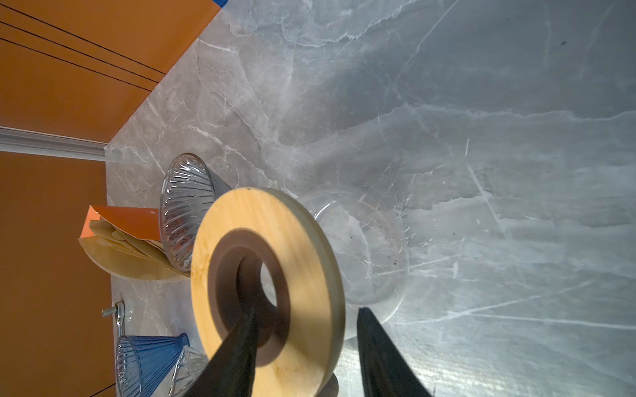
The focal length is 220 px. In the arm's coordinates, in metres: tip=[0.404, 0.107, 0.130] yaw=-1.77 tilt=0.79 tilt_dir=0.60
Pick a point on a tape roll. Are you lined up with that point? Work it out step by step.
Tape roll: at (257, 228)
Where the gripper would land, going straight down: (307, 319)
Gap right in the picture ~ -0.025 m
Gap up in the picture ~ 0.036 m
Picture right, in the arm's axes = (cos(yaw), sin(yaw)) = (cos(-1.77), sin(-1.77)) = (-0.198, -0.980)
Picture up, in the arm's axes = (-sin(yaw), cos(yaw)) = (0.980, -0.198)
Move = gap right * picture right + gap up * picture up = -0.025 * (-0.198, -0.980) + 0.036 * (0.980, -0.198) = (0.040, 0.017) m
New position = tip + move = (0.404, 0.107) + (0.040, 0.017) = (0.444, 0.124) m
Distance to move = sqrt(0.040**2 + 0.017**2) = 0.043 m
Lined up (within 0.02 m)? 0.043 >= 0.02, so no
